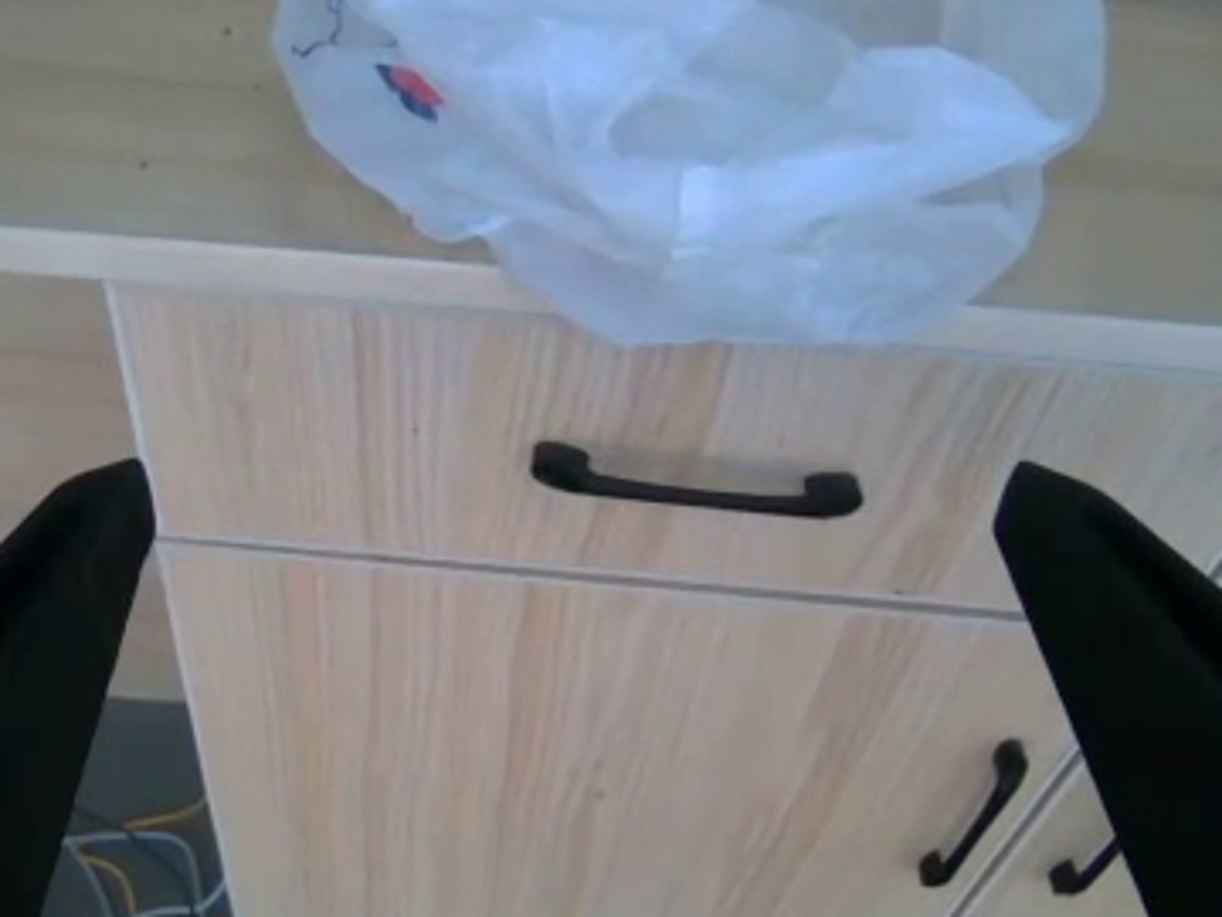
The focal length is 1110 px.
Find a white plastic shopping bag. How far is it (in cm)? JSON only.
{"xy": [731, 106], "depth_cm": 30.3}
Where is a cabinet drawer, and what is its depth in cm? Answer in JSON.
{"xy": [347, 422], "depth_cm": 42.8}
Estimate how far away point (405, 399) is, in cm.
41.8
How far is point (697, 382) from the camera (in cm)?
40.3
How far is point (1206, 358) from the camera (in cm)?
38.3
